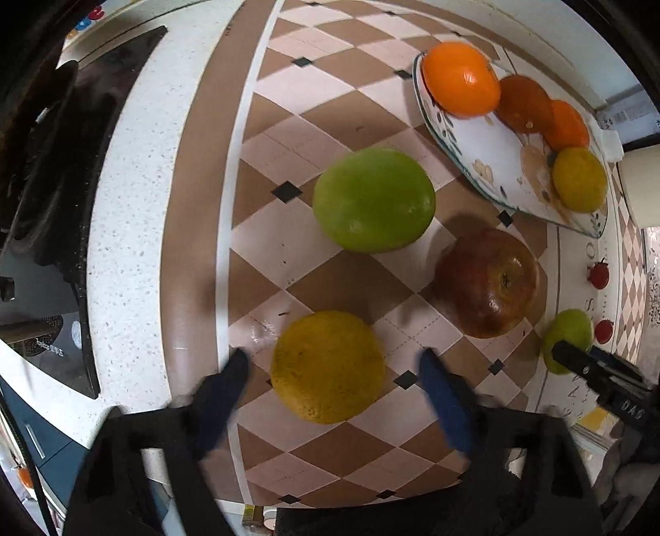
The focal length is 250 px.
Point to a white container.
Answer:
(643, 185)

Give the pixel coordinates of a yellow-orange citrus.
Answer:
(327, 366)

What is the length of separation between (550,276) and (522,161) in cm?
11.0

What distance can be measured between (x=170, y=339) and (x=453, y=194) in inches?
8.80

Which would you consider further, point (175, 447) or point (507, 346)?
point (507, 346)

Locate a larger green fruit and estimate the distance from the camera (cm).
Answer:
(373, 200), 10.5 cm

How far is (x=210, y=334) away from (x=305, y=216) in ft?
0.318

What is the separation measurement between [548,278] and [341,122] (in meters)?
0.225

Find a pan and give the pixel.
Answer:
(41, 164)

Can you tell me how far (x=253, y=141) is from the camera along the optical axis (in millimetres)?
147

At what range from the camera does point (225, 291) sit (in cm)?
14.8

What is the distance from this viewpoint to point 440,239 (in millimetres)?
161

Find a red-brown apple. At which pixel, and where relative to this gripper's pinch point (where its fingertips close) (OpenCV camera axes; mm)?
(487, 283), offset (77, -34, -22)

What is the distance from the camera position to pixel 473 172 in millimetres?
145

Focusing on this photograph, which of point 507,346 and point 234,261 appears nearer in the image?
point 234,261

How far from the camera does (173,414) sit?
0.199 ft

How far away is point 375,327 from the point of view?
0.517ft

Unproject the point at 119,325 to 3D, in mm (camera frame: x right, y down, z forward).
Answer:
(-163, 34, 140)

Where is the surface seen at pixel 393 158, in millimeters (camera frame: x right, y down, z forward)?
(29, -58, 108)

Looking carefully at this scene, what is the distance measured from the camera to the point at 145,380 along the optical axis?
0.143 m

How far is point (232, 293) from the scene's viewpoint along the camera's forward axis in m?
0.149
